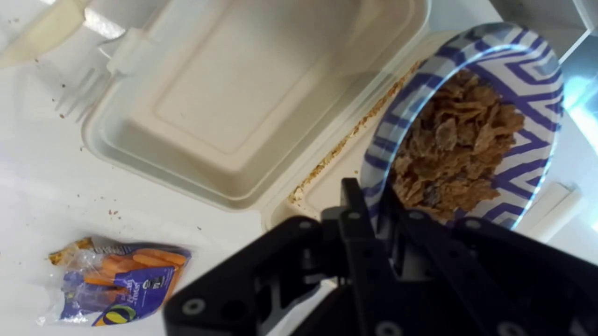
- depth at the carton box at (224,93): 26.7 centimeters.
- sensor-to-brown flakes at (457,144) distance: 18.3 centimeters.
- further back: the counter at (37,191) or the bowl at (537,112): The counter.
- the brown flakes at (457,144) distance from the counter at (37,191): 30.5 centimeters.
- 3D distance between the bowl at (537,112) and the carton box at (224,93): 20.5 centimeters.
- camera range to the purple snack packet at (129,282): 29.6 centimeters.
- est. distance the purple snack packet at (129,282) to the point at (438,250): 28.2 centimeters.
